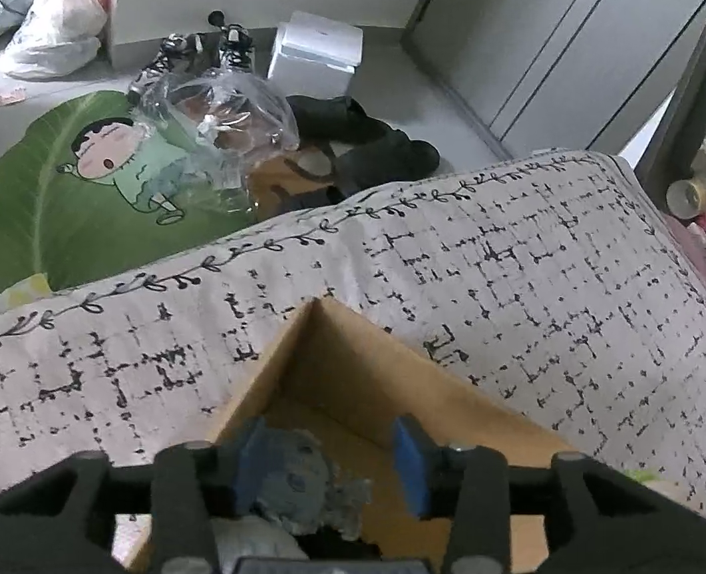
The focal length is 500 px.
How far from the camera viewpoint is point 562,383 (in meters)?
0.350

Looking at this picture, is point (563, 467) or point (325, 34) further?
point (325, 34)

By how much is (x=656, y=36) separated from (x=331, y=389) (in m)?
1.072

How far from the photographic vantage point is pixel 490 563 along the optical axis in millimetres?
59

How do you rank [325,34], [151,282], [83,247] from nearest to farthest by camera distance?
[151,282]
[83,247]
[325,34]

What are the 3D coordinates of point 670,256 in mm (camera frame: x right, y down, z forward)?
(361, -38, 479)

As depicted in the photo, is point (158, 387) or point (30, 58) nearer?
point (158, 387)

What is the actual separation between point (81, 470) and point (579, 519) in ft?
0.295

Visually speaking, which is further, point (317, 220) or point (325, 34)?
point (325, 34)

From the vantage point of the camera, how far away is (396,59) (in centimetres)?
139.8

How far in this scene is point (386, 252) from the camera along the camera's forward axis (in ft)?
1.143

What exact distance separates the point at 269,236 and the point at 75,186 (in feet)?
2.217

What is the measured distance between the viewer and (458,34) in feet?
4.173

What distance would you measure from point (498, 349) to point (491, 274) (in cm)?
6.6

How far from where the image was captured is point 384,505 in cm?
25.6

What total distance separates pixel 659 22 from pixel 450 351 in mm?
986

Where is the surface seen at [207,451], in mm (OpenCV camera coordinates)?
(-31, 35, 97)

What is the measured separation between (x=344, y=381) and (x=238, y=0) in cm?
113.4

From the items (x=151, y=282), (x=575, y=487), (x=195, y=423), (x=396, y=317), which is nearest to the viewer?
(x=575, y=487)

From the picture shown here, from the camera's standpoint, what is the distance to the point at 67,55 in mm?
898

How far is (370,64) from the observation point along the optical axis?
1.335m

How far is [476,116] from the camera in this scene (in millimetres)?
1312

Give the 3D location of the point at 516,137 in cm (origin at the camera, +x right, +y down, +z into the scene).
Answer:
(43.9, -40.1, 123.6)
